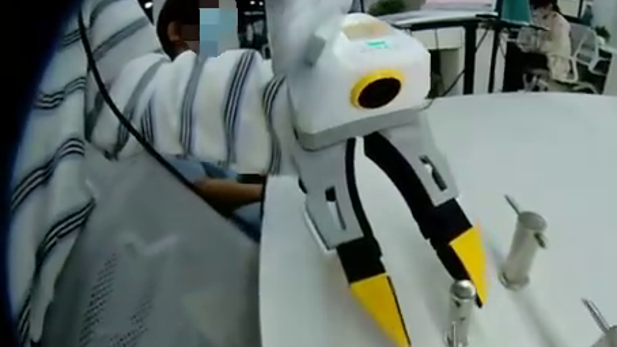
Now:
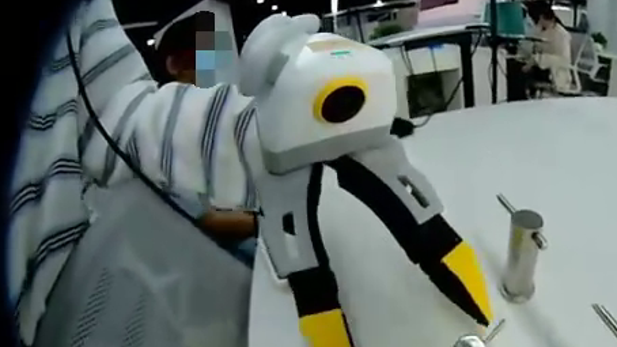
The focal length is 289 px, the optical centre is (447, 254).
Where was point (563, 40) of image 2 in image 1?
[561, 28]
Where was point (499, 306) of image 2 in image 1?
[496, 290]
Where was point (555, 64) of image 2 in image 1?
[553, 52]
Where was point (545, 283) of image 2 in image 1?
[539, 274]
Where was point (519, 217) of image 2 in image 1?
[524, 217]
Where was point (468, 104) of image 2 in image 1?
[467, 86]
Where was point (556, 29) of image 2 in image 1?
[556, 17]
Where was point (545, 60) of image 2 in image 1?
[543, 46]
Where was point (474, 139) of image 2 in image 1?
[476, 128]
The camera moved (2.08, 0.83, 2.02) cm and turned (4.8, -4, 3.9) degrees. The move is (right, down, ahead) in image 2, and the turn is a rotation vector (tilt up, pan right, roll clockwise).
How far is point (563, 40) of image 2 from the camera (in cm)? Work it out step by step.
Match in image 1: (561, 28)
Lens distortion: too large to triangulate
Depth by eye ≈ 158.5 cm
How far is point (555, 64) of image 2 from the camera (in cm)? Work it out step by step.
Match in image 1: (553, 52)
Lens distortion: too large to triangulate
Depth by eye ≈ 172.7 cm
